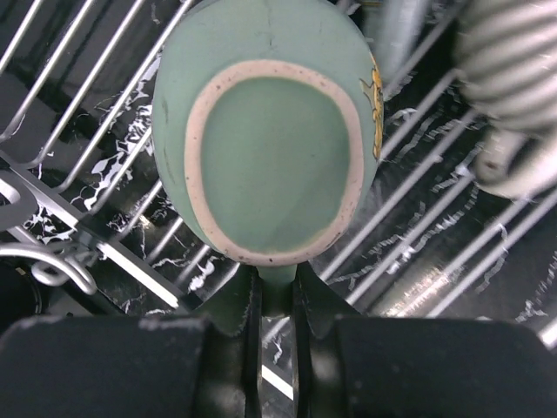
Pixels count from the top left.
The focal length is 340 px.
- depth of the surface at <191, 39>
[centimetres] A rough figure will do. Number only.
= 9
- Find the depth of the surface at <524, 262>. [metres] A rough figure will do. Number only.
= 0.25
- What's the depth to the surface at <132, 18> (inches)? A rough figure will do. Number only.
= 9
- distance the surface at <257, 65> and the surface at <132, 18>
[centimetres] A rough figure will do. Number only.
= 21
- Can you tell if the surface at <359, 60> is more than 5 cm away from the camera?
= Yes.
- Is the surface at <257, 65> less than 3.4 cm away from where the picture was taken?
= No.
